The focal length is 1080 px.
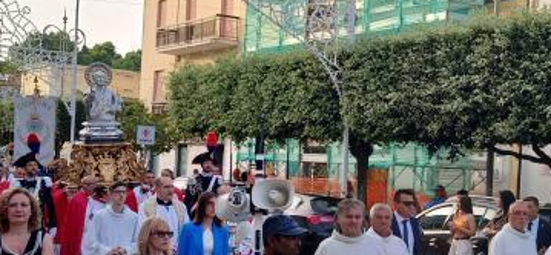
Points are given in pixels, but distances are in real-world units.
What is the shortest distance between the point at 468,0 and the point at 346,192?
10.0m

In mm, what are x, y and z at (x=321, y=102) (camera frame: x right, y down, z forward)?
(1083, -593, 25322)

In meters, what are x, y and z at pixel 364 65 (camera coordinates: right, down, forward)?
(1.93, -1.35, 23.41)

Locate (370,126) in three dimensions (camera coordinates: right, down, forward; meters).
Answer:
(2.07, -0.02, 23.40)

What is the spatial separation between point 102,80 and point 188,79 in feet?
45.7

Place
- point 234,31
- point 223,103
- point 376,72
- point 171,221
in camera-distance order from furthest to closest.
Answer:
point 234,31 > point 223,103 > point 376,72 > point 171,221

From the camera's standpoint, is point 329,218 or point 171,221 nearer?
point 171,221

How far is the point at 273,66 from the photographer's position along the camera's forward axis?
2727 cm

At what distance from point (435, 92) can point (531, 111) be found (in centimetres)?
240

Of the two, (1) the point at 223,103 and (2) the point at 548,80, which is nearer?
(2) the point at 548,80

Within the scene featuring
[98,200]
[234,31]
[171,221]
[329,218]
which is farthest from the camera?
[234,31]

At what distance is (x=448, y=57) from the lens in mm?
21336

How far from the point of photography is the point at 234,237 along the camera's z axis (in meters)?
13.3

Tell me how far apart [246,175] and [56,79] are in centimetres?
2292

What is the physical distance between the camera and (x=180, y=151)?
4757 cm

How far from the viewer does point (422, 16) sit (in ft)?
97.4

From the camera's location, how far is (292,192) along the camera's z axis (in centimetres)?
620

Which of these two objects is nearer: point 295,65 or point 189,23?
point 295,65

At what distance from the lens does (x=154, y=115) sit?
133 feet

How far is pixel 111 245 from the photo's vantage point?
11.0m

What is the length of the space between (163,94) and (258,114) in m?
22.7

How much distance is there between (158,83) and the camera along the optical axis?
50374 mm

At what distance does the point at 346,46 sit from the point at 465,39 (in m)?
4.06
